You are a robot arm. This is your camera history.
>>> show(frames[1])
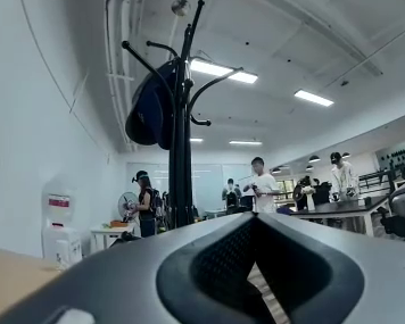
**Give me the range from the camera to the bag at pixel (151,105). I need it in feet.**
Its depth is about 1.4 ft.

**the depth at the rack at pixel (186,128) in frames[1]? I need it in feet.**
1.6 ft from the camera.

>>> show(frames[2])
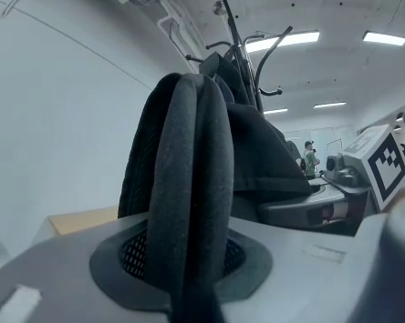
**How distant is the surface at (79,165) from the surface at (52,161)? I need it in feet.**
~0.7 ft

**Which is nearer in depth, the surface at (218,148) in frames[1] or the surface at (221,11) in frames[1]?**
The surface at (221,11) in frames[1], it seems.

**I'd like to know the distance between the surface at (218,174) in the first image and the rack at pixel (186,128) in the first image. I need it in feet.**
My estimate is 17.2 ft.

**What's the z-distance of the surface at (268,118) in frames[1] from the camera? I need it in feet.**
About 17.2 ft.

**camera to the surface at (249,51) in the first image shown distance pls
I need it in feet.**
The depth is 8.6 ft.

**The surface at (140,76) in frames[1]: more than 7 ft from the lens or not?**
yes

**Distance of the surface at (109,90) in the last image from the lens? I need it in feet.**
The camera is 3.2 ft from the surface at (109,90) in the last image.

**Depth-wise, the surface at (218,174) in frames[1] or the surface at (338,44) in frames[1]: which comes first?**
The surface at (338,44) in frames[1] is closer.

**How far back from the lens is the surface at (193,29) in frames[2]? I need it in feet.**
Looks like 5.1 ft.

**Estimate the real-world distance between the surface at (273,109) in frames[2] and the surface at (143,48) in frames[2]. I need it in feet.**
About 15.3 ft, straight-line.

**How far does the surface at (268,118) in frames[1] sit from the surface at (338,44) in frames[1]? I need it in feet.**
About 11.2 ft, straight-line.

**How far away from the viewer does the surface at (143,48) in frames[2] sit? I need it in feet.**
The camera is 4.4 ft from the surface at (143,48) in frames[2].

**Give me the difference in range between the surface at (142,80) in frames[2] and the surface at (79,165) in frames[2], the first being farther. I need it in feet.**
Roughly 2.0 ft.

